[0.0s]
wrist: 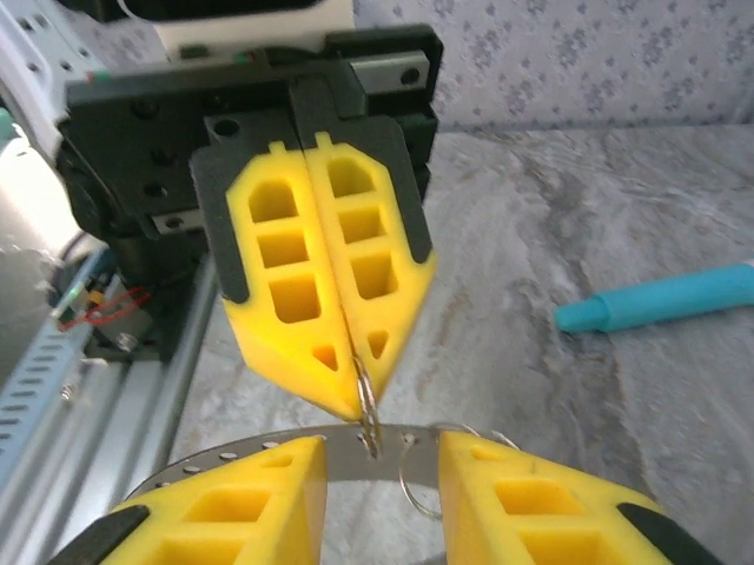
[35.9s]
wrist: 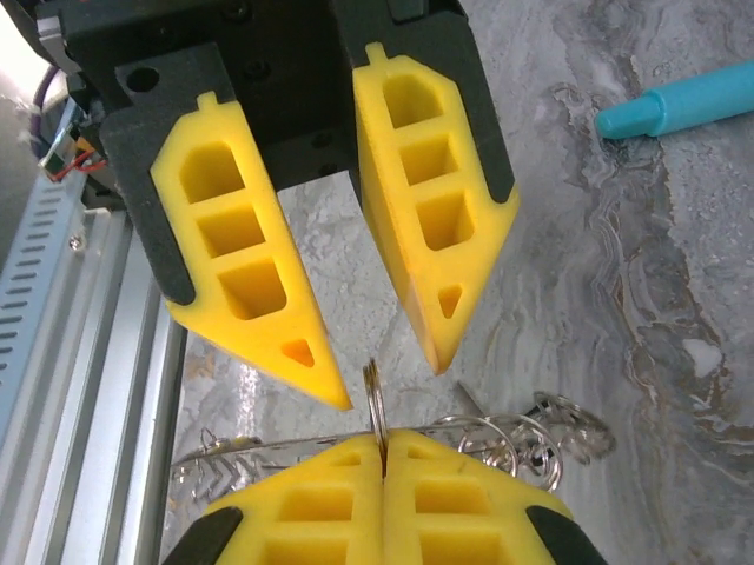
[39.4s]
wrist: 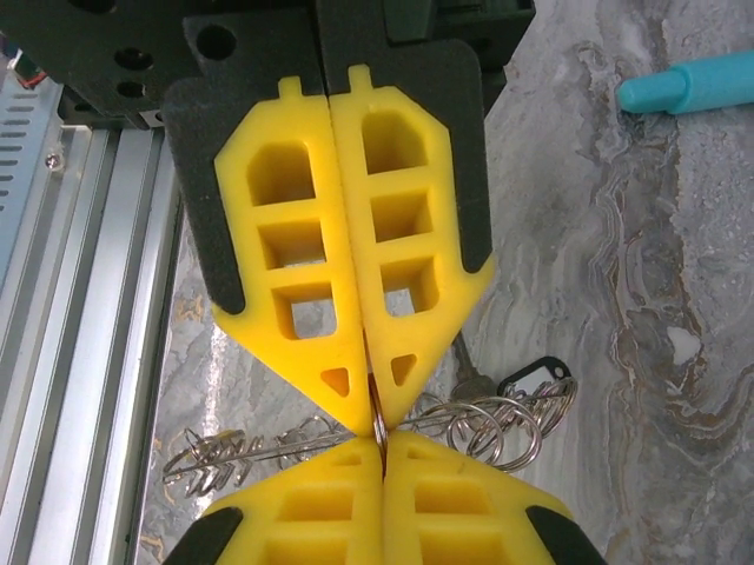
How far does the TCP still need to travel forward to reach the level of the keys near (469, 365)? Around 0.140 metres
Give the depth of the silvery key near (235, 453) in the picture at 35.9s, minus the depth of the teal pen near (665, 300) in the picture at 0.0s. -0.116 metres
